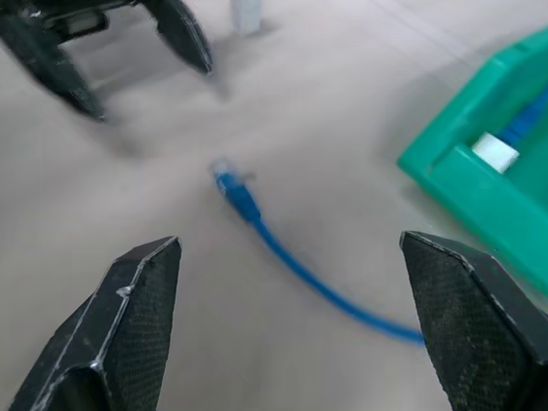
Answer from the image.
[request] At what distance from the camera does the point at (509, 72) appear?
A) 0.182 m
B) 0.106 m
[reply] A
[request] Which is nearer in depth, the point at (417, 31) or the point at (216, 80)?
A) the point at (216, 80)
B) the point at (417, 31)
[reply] A
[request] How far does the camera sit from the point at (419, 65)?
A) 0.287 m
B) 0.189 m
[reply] A
